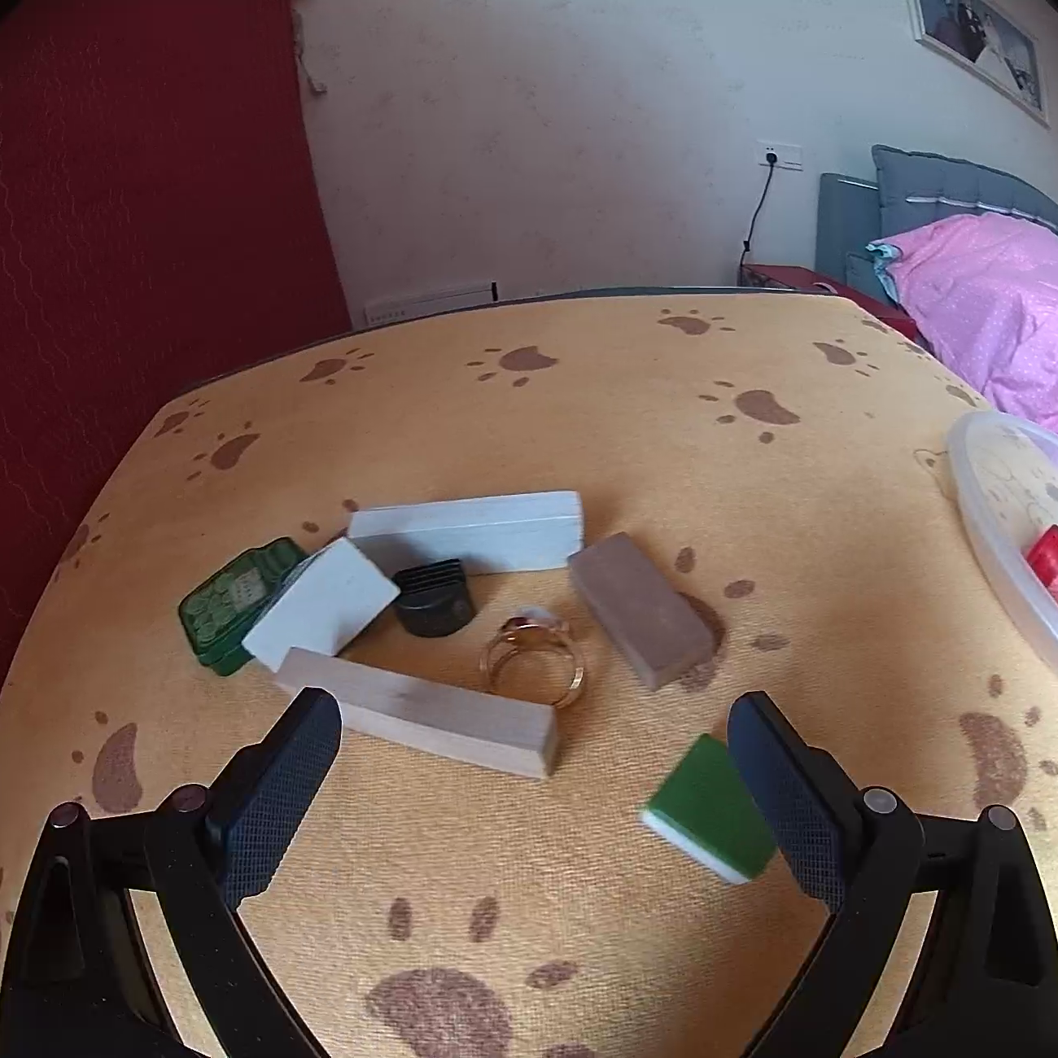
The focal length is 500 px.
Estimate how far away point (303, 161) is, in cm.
92.3
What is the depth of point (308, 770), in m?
0.09
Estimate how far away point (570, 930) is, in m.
0.11
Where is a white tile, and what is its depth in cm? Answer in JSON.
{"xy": [324, 607], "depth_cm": 16.6}
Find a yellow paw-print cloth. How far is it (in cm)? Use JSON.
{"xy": [611, 408], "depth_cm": 28.5}
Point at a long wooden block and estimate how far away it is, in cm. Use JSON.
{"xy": [426, 721], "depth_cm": 13.2}
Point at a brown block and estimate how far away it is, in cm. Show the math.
Position in the image: (640, 611)
Edge pixels: (606, 634), (672, 584)
Size in the image = √((672 - 606)² + (634 - 584)²) = 83 px
Physical size ≈ 3.0 cm
Distance from the camera = focal length × physical size / size in the image = 500 × 3.0 / 83 = 18.1 cm
